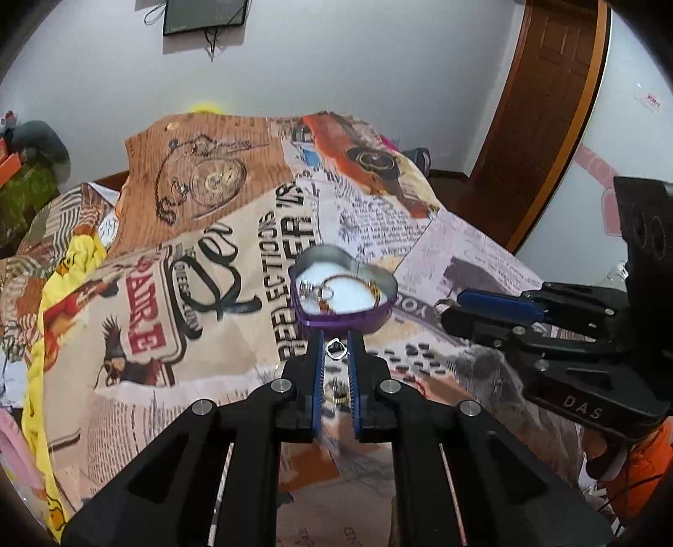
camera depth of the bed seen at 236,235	32.1 centimeters
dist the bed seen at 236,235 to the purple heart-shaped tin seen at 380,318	21.6 centimeters
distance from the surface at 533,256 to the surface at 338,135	107.3 centimeters
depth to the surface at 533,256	101.2 centimeters
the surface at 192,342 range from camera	21.0 centimeters
